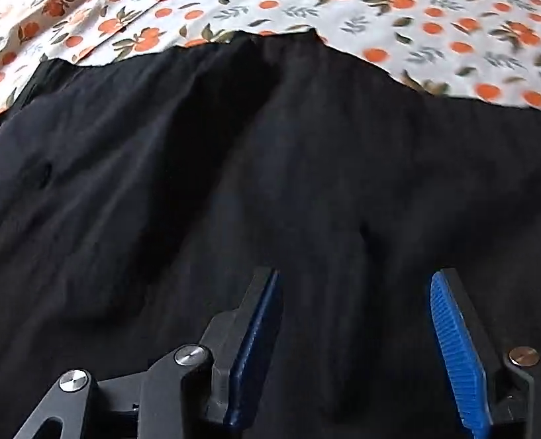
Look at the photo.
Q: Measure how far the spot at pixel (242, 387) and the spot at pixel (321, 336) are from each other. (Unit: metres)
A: Somewhere around 0.094 meters.
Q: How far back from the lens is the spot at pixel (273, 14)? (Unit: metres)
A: The spot at pixel (273, 14) sits about 0.362 meters away.
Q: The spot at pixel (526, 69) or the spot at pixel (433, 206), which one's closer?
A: I'd say the spot at pixel (433, 206).
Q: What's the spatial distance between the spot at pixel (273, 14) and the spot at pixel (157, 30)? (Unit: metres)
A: About 0.118 meters.
